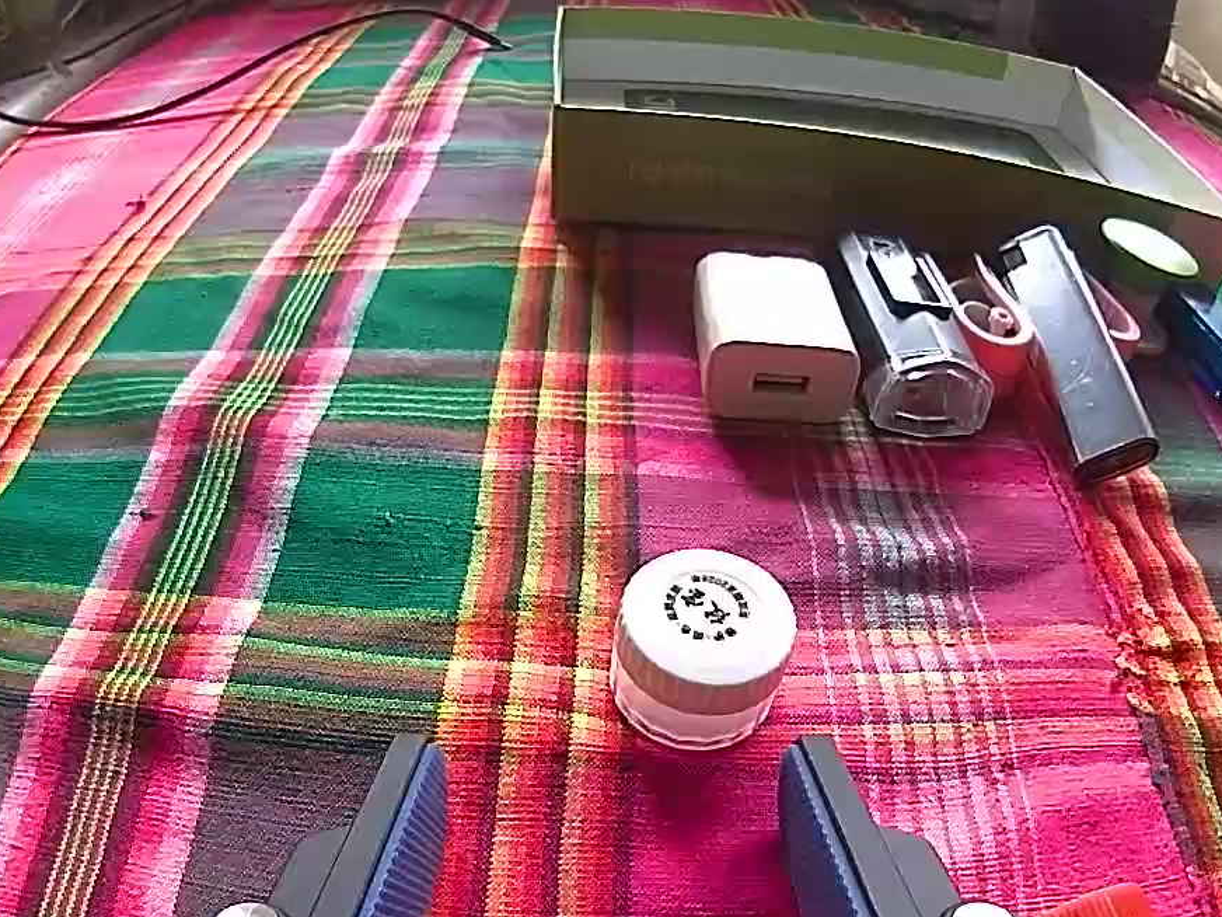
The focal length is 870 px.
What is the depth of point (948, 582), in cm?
15.7
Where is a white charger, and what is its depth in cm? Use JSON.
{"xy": [778, 354], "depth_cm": 17.5}
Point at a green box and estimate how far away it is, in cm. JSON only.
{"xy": [699, 119], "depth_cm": 21.1}
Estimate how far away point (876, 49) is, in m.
0.32
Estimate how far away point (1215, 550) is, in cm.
16.8
